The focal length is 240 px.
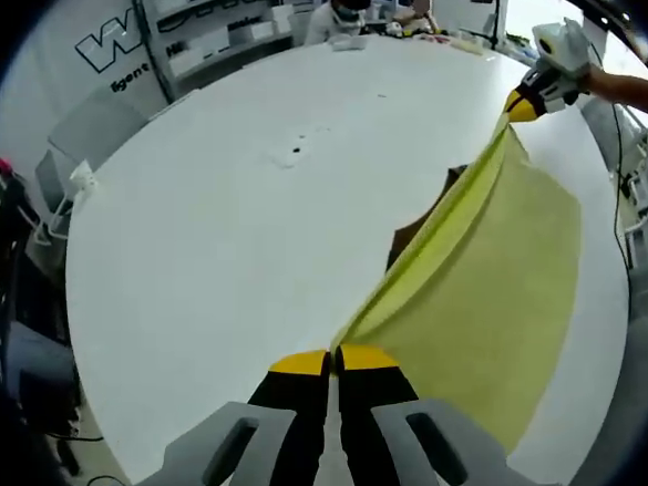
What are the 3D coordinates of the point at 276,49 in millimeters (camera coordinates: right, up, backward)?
(-505, 1930, -1727)

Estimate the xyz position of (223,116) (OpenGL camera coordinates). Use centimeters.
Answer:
(-21.2, 25.9, -40.4)

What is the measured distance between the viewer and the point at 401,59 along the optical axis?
544mm

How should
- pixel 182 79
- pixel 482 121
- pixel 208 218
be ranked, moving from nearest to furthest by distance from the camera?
pixel 208 218
pixel 482 121
pixel 182 79

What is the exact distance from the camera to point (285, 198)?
25.6cm

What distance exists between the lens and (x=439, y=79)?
1.442 ft

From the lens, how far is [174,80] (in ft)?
3.701

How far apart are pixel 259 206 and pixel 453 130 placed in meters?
0.318

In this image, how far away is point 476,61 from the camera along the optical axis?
0.611 metres

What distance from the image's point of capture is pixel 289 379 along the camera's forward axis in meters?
0.080

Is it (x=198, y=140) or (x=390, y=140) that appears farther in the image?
(x=198, y=140)

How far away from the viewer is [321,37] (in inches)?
40.44

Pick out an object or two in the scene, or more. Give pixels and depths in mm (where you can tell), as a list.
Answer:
- brown template [410,236]
- white tabletop [229,227]: 243 mm
- yellow garment [495,272]

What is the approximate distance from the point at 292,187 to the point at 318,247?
0.284 ft

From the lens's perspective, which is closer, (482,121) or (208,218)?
(208,218)

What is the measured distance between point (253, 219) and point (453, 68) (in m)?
0.774

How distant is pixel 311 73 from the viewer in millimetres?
488

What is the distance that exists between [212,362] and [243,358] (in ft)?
0.105
